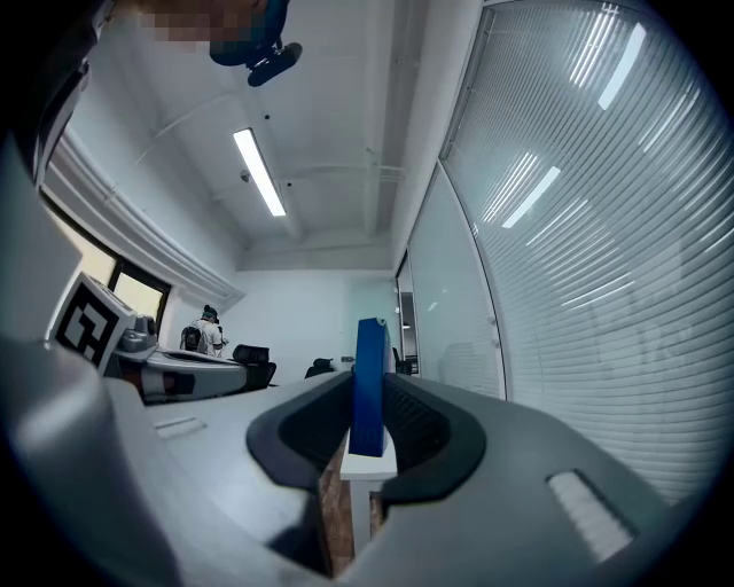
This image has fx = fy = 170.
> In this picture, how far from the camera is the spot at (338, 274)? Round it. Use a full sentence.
In camera coordinates, the spot at (338, 274) has a depth of 2.9m.
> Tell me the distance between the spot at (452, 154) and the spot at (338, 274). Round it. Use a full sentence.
Measured in 3D, the distance from the spot at (452, 154) to the spot at (338, 274) is 2.3m.
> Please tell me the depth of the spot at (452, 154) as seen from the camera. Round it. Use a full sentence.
Along the camera's viewing axis, the spot at (452, 154) is 0.9m out.
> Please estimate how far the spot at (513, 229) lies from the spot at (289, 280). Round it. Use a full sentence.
The spot at (513, 229) and the spot at (289, 280) sit about 3.0m from each other.
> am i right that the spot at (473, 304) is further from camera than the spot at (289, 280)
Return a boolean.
false
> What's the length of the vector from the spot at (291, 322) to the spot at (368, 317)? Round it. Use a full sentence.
The segment joining the spot at (291, 322) and the spot at (368, 317) has a length of 1.2m.
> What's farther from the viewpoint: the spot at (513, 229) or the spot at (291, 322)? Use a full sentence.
Measured from the camera, the farther of the spot at (513, 229) and the spot at (291, 322) is the spot at (291, 322).
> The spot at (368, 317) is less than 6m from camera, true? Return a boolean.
true
